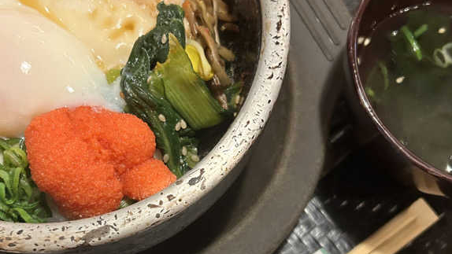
> Let's figure out how wide the mentaiko roe at (93,159) is. Round it.
0.05 m
> Please report the distance between the lens and the wooden chopstick at (376,249). Round it.
0.26 m
> what is distance of the mentaiko roe at (93,159) to the camera
Round it.
0.22 m
